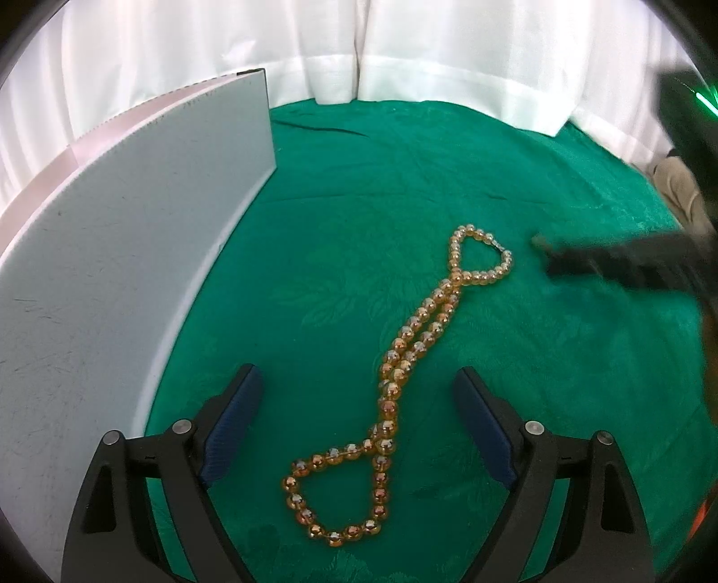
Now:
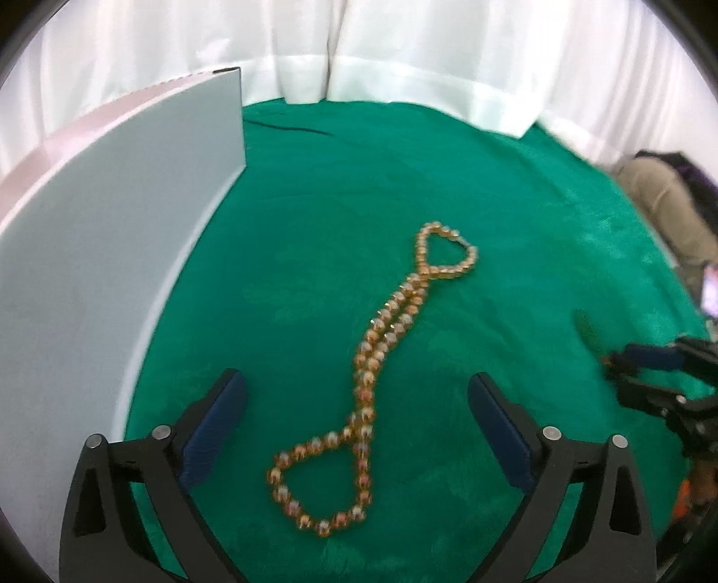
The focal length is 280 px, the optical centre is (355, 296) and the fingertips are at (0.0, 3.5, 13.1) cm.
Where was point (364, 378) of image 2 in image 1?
[388, 389]
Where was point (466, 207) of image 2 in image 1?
[501, 209]
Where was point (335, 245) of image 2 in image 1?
[365, 249]
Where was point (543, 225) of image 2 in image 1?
[579, 229]
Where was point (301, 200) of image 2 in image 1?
[331, 201]
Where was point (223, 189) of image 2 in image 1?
[253, 191]
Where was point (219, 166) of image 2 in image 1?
[247, 168]
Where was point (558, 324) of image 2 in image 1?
[593, 334]
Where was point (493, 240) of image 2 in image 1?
[528, 244]
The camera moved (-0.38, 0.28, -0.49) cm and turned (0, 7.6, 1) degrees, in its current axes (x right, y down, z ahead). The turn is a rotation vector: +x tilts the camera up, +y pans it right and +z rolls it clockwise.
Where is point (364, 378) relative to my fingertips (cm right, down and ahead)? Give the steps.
In image 1: (388, 389)
Lens distortion: too large to triangulate
Estimated depth ≈ 12.0 cm
Right of the camera = (x − centre x) × depth / focal length = (364 − 355) × 12.0 / 280 = 0.4 cm
Down from the camera = (y − centre y) × depth / focal length = (378 − 296) × 12.0 / 280 = 3.5 cm
From the fingertips = (right, down, depth) − fingertips = (0.4, 3.5, 12.0) − (0.0, 3.5, 13.1) = (0.4, 0.0, -1.1) cm
Is that point where the fingertips would close? yes
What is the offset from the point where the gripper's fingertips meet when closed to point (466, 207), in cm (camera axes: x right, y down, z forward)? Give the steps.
In image 1: (501, 209)
Lens distortion: too large to triangulate
Estimated depth ≈ 21.9 cm
Right of the camera ≈ 9.5 cm
Down from the camera ≈ -7.6 cm
From the fingertips = (right, down, depth) − fingertips = (9.5, -7.6, 21.9) − (0.0, 3.5, 13.1) = (9.5, -11.1, 8.8) cm
Is that point where the fingertips would close? no
